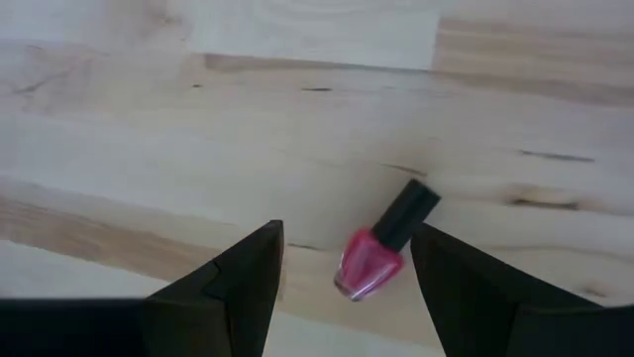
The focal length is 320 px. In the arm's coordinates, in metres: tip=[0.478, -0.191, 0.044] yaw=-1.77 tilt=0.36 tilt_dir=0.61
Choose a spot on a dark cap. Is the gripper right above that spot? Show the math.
Dark cap: pixel (410, 208)
Where the gripper would land: (366, 202)
Error right in the image ≈ 0.022 m
Error up in the image ≈ 0.002 m
Image right, in the arm's axes = (cos(yaw), sin(yaw)) = (cos(-1.77), sin(-1.77)) = (-0.198, -0.980)
Image up, in the arm's axes = (-sin(yaw), cos(yaw)) = (0.980, -0.198)
Move = error right * image right + error up * image up = 0.022 * (-0.198, -0.980) + 0.002 * (0.980, -0.198) = (-0.002, -0.022) m
New position = tip + move = (0.478, -0.191) + (-0.002, -0.022) = (0.476, -0.213) m
Distance to move = sqrt((-0.002)^2 + (-0.022)^2) = 0.022 m
Lined up (within 0.02 m)? 0.022 >= 0.02, so no
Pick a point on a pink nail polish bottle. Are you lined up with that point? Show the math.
Pink nail polish bottle: pixel (372, 262)
Where the gripper would land: (366, 202)
Error right in the image ≈ 0.006 m
Error up in the image ≈ -0.024 m
Image right, in the arm's axes = (cos(yaw), sin(yaw)) = (cos(-1.77), sin(-1.77)) = (-0.198, -0.980)
Image up, in the arm's axes = (-sin(yaw), cos(yaw)) = (0.980, -0.198)
Move = error right * image right + error up * image up = 0.006 * (-0.198, -0.980) + (-0.024) * (0.980, -0.198) = (-0.025, -0.001) m
New position = tip + move = (0.478, -0.191) + (-0.025, -0.001) = (0.453, -0.192) m
Distance to move = sqrt((-0.025)^2 + (-0.001)^2) = 0.025 m
Lined up (within 0.02 m)? 0.025 >= 0.02, so no
